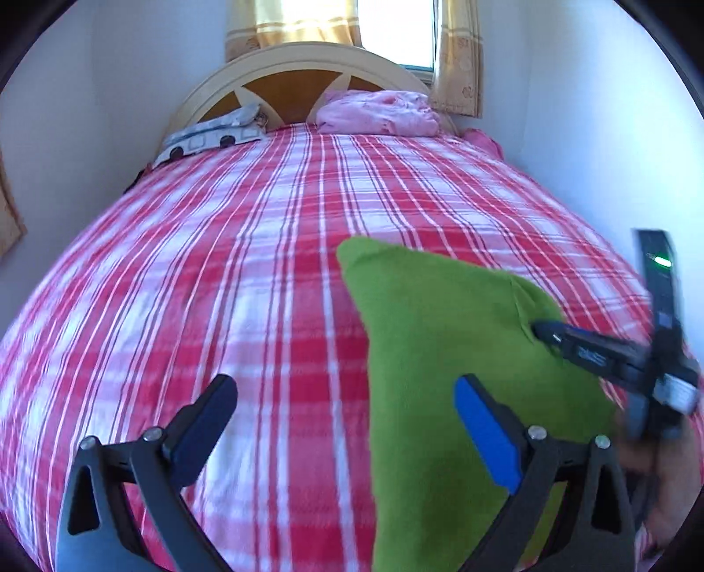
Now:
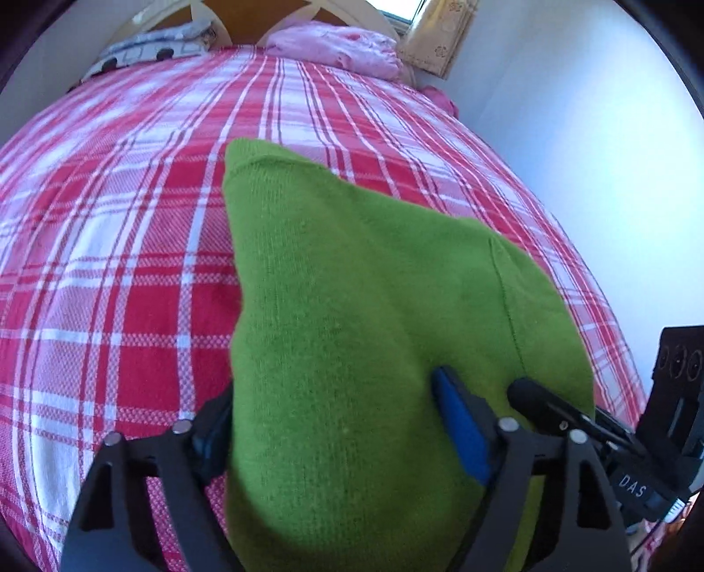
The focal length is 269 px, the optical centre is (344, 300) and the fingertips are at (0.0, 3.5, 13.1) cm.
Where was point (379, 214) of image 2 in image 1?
[443, 280]
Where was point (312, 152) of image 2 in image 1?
[391, 236]
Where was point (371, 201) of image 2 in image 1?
[438, 271]
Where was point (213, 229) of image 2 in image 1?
[339, 299]
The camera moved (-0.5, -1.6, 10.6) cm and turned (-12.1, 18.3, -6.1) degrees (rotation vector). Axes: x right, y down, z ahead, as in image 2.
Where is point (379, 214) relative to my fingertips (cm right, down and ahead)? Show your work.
Same point in image 1: (443, 280)
Lens distortion: too large to triangulate
Depth by eye: about 14.7 cm
Right of the camera: about 2.0 cm
Down from the camera: about -4.9 cm
From the fingertips = (right, down, depth) - fingertips = (2.0, -4.9, 14.7) - (0.0, 3.5, 13.1) = (2.0, -8.4, 1.6) cm
If I closed now, would that point be between the fingertips? no
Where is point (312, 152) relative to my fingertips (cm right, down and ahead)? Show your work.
Same point in image 1: (391, 236)
Lens distortion: too large to triangulate
Depth by eye: about 24.6 cm
Right of the camera: about -3.3 cm
Down from the camera: about -15.3 cm
From the fingertips = (right, down, depth) - fingertips = (-3.3, -15.3, 24.6) - (0.0, 3.5, 13.1) = (-3.3, -18.8, 11.5) cm
If I closed now, would that point be between the fingertips? no
